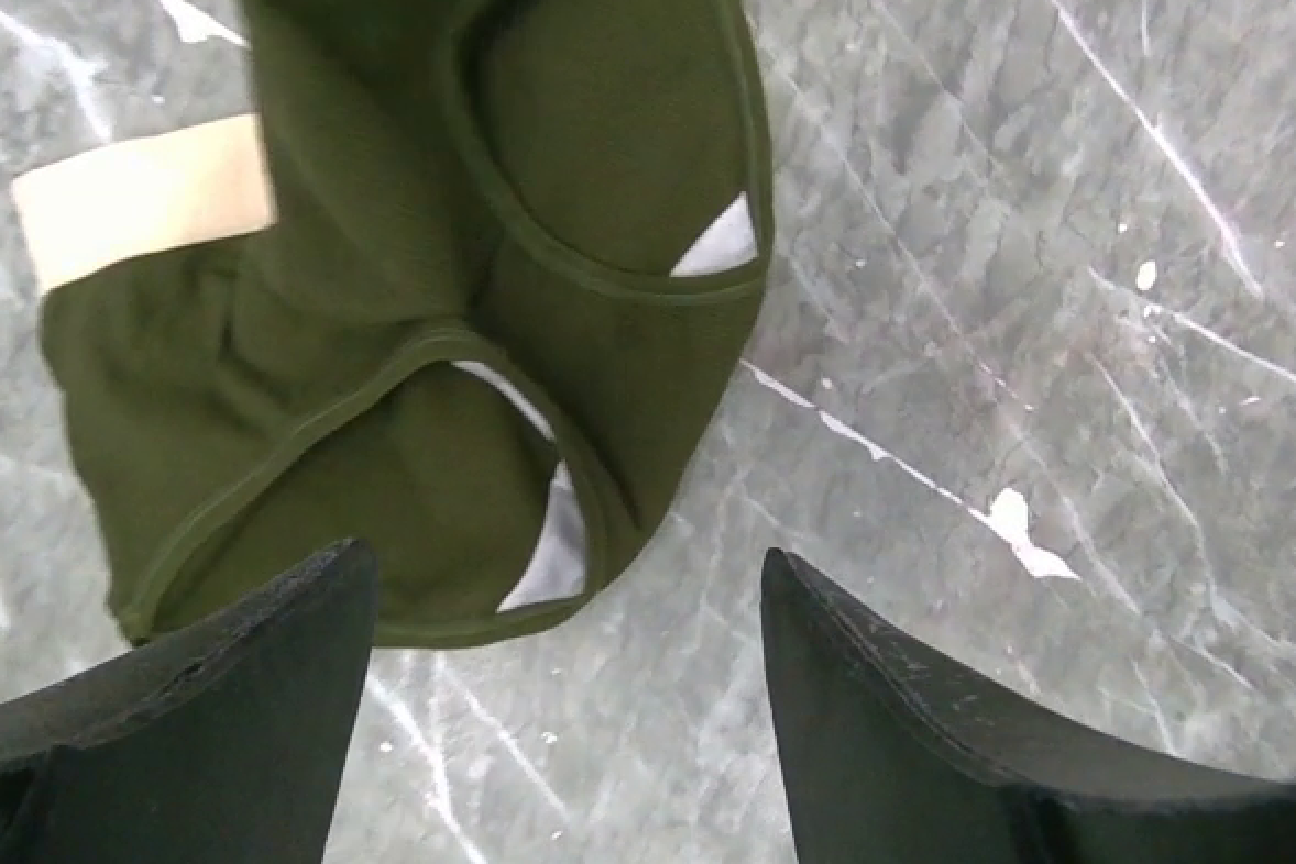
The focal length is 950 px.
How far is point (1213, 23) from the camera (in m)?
0.272
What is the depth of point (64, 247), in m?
0.288
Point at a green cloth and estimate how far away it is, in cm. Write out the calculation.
Pixel: (507, 82)
Edge pixels: (69, 284), (762, 284)
Apparent size = 762 - 69 = 693 px
Real size: about 20.3 cm
Distance = focal length * real size / apparent size = 950 * 20.3 / 693 = 27.8 cm
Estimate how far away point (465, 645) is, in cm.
27.8
